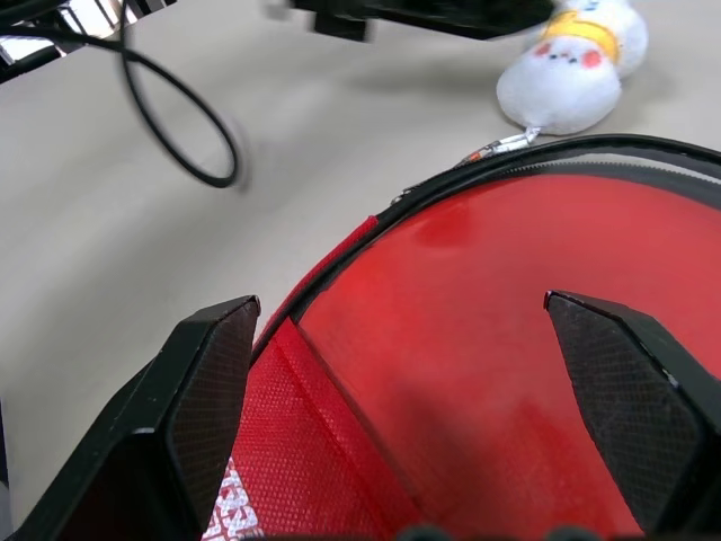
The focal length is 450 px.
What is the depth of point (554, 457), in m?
0.117
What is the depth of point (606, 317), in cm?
8.1
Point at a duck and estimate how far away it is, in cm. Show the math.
Pixel: (576, 73)
Edge pixels: (539, 35), (618, 99)
Apparent span = sqrt((618 - 539)^2 + (99 - 35)^2) = 102 px
Actual span ≈ 4.8 cm
Depth = focal length * actual span / apparent span = 450 * 4.8 / 102 = 21.2 cm
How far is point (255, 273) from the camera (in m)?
0.218
